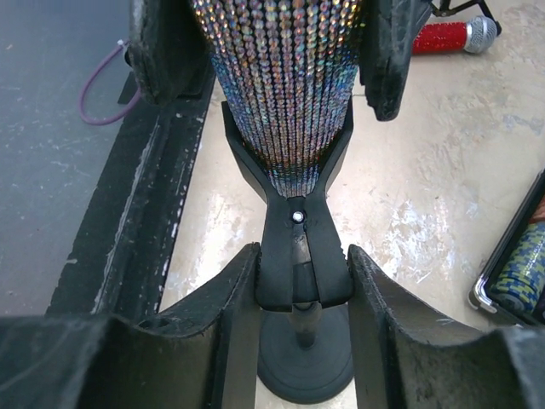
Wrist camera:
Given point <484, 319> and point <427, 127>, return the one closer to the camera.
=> point <484, 319>
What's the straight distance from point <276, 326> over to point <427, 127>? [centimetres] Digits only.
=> 32.8
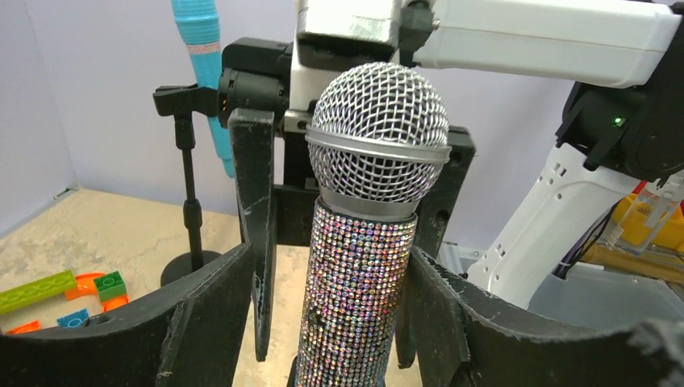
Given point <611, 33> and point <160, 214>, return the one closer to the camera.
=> point <611, 33>
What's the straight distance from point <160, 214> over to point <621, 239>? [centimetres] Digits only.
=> 100.2
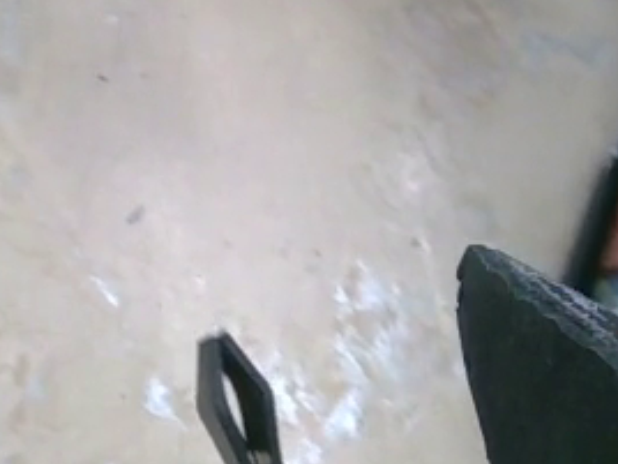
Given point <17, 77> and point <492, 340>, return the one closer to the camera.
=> point <492, 340>
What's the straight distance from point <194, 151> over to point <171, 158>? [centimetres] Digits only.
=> 1.5
